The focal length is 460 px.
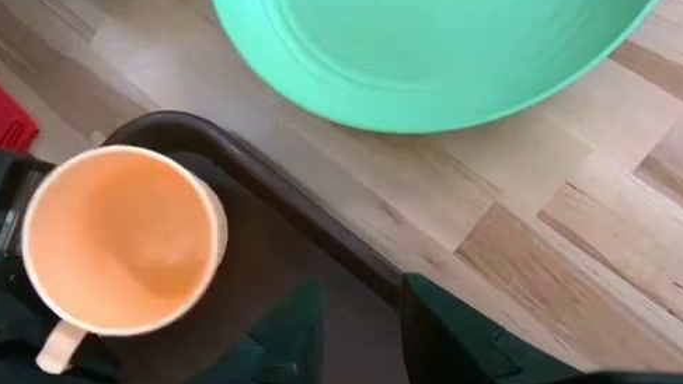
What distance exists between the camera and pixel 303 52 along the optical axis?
28.3cm

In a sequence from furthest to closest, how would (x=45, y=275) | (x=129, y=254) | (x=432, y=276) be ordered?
1. (x=432, y=276)
2. (x=129, y=254)
3. (x=45, y=275)

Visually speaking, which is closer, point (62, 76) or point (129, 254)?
point (129, 254)

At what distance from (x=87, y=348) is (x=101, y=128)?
0.550 feet

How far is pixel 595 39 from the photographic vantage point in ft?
0.75

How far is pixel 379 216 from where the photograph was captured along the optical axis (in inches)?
10.82

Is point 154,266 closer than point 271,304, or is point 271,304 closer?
point 154,266

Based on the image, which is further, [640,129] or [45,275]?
[640,129]

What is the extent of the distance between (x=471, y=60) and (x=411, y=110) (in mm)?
47

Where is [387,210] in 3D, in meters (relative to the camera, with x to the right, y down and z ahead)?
(0.027, 0.012, 0.274)

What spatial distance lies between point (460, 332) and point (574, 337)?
0.21 meters

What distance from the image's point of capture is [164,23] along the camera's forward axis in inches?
12.72

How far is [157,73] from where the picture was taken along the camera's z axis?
1.050 feet

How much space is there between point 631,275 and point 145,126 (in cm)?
29.8

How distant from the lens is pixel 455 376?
0.07m

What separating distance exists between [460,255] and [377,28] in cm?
14.4

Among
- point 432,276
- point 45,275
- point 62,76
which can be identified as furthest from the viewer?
point 62,76

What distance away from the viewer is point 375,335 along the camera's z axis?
0.866ft

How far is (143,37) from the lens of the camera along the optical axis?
326 millimetres

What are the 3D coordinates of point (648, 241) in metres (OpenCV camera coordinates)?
(0.160, 0.026, 0.243)

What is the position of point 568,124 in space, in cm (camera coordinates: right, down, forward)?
(12.4, -3.7, 25.8)

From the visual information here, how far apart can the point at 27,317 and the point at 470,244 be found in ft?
0.78

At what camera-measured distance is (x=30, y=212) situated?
209 millimetres
